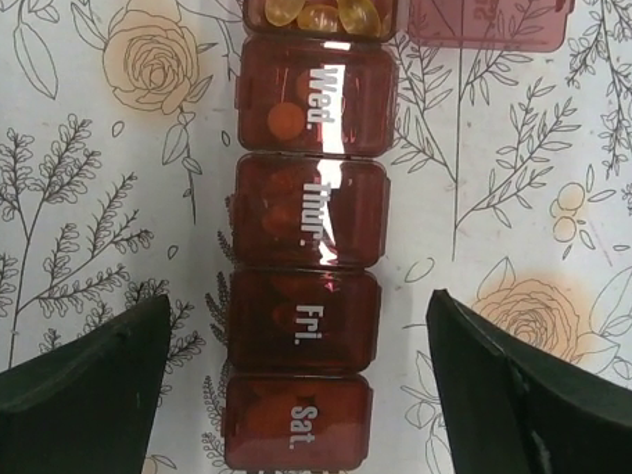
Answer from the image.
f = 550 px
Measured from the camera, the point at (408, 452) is 0.177 meters away.
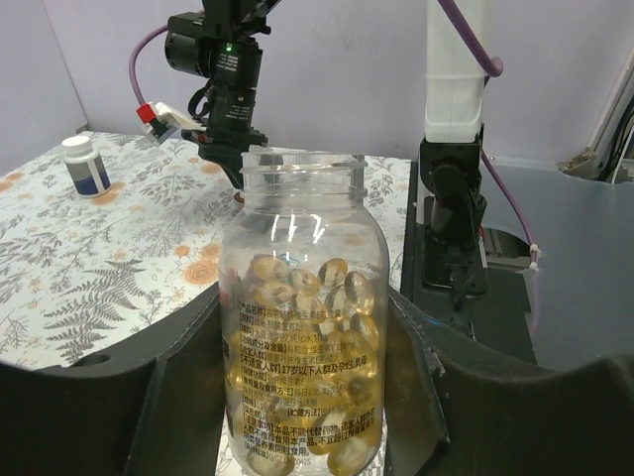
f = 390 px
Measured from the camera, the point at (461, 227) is 0.469 meters away.
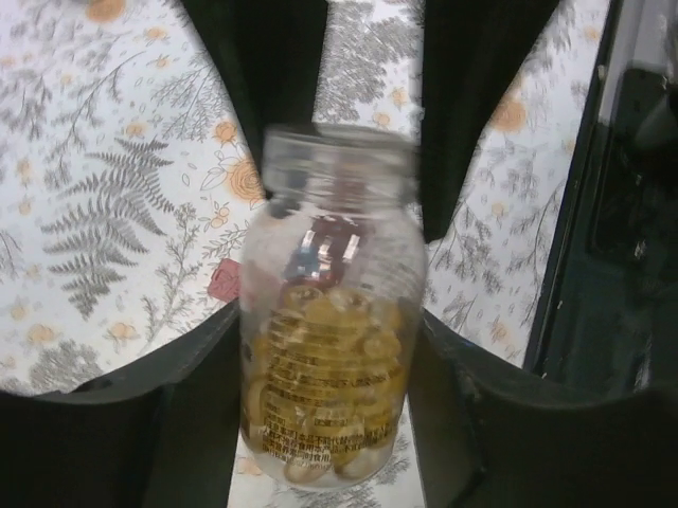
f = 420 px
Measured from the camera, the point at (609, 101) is 0.361 meters away.
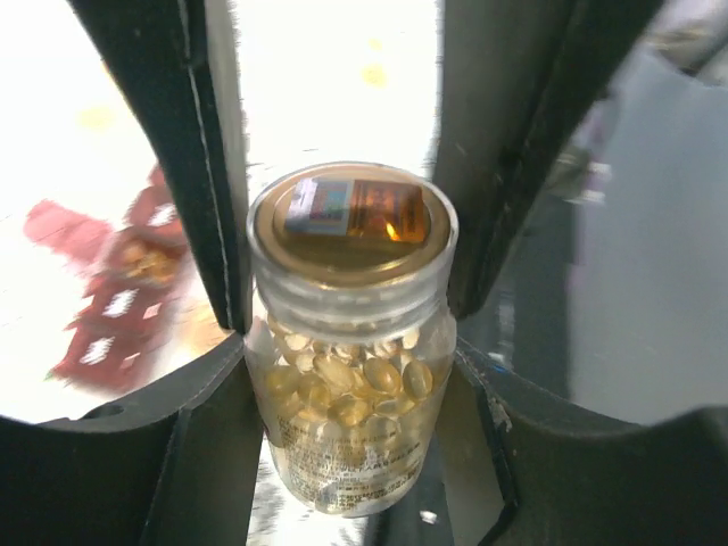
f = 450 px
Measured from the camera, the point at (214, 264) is 0.074 meters away.
